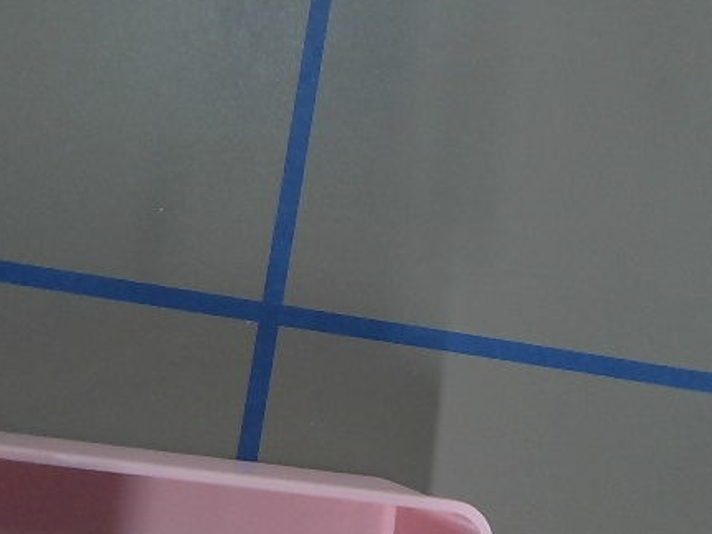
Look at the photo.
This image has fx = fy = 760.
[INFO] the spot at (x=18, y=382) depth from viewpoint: 351 mm
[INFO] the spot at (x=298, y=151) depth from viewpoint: 384 mm
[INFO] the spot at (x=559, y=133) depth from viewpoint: 408 mm
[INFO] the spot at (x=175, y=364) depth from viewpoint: 364 mm
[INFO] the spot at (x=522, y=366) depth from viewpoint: 392 mm
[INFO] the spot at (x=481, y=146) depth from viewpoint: 400 mm
